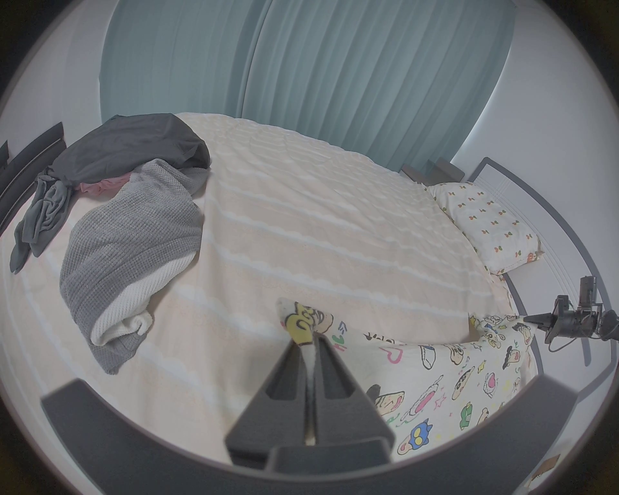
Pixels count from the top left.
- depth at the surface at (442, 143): 39.4 inches.
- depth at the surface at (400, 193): 25.0 inches.
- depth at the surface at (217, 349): 5.1 inches.
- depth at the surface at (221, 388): 4.2 inches.
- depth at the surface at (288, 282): 8.3 inches.
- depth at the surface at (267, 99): 34.3 inches.
